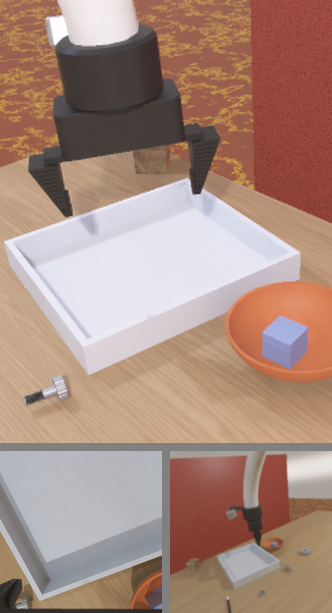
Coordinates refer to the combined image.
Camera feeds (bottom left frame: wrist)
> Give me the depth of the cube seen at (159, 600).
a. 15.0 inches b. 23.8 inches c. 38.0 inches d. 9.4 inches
d
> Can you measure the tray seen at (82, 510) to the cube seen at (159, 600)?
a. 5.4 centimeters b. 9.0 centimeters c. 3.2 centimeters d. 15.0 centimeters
d
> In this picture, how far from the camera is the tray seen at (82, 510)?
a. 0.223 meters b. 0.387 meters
a
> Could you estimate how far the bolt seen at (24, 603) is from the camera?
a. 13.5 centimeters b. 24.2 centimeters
b
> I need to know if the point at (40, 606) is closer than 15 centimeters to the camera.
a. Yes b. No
b
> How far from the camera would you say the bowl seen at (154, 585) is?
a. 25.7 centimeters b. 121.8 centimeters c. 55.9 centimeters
a
